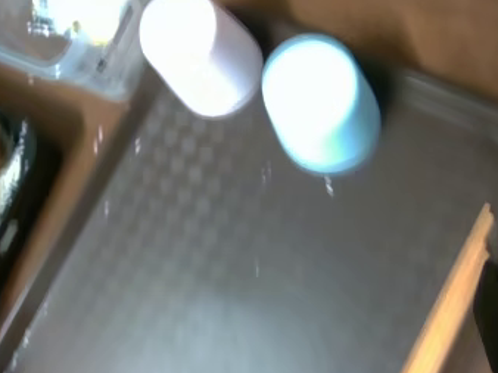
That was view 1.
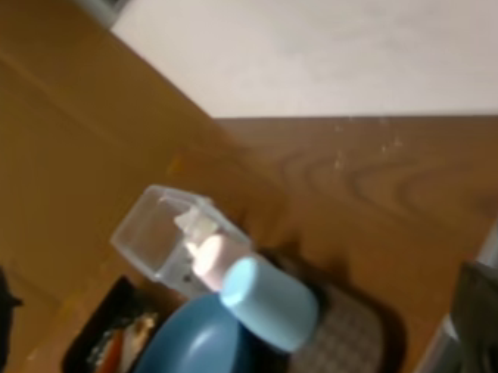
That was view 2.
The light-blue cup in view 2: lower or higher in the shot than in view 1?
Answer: lower
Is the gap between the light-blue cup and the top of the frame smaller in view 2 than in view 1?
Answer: no
